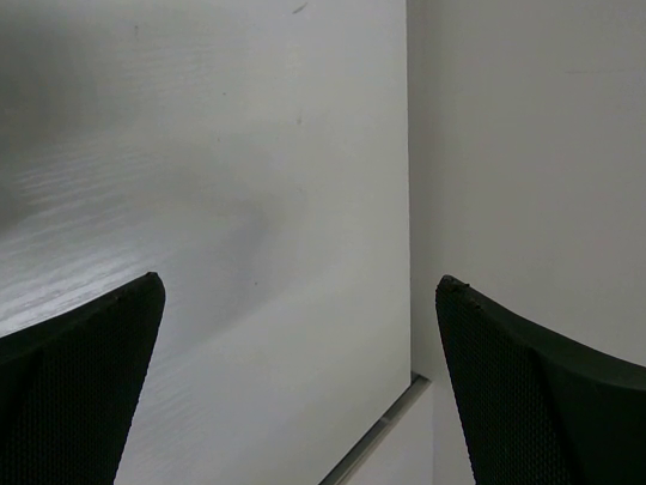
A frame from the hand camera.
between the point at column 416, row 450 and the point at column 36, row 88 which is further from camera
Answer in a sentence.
Measured from the camera, the farther of the point at column 416, row 450 and the point at column 36, row 88 is the point at column 416, row 450.
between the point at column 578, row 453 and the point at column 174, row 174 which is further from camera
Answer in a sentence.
Measured from the camera, the farther of the point at column 578, row 453 and the point at column 174, row 174 is the point at column 174, row 174.
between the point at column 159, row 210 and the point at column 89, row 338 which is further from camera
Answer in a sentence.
Measured from the camera, the farther of the point at column 159, row 210 and the point at column 89, row 338 is the point at column 159, row 210.
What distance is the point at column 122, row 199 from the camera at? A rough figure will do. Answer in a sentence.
The camera sees the point at column 122, row 199 at a depth of 19 cm.
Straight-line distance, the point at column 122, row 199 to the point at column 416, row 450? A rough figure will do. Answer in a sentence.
Going straight from the point at column 122, row 199 to the point at column 416, row 450 covers 39 cm.
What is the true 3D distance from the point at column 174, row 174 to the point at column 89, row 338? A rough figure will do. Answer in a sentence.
Between the point at column 174, row 174 and the point at column 89, row 338, the distance is 12 cm.
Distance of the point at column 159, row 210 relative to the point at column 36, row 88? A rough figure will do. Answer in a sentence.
The segment joining the point at column 36, row 88 and the point at column 159, row 210 has a length of 7 cm.
